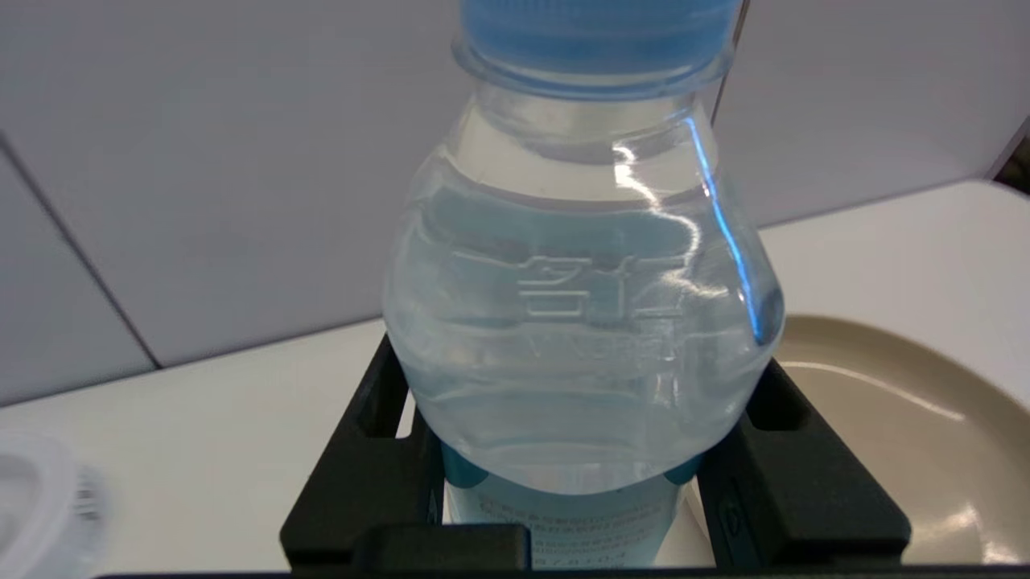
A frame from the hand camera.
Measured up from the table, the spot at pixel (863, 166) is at 5.5 cm.
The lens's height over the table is 28.0 cm.
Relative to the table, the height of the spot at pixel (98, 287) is 7.9 cm.
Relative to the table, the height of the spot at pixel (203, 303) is 5.1 cm.
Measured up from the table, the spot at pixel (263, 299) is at 4.3 cm.
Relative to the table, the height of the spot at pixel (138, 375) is 0.0 cm.
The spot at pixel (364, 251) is 6.8 cm above the table.
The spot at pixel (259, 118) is 16.7 cm above the table.
